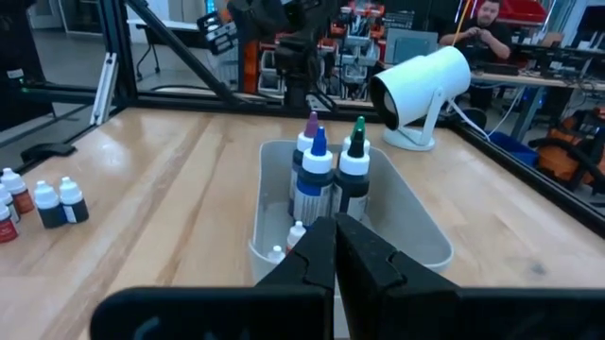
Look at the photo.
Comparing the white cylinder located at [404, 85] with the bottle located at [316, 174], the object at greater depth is the white cylinder.
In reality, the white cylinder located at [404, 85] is 3.3 inches wide.
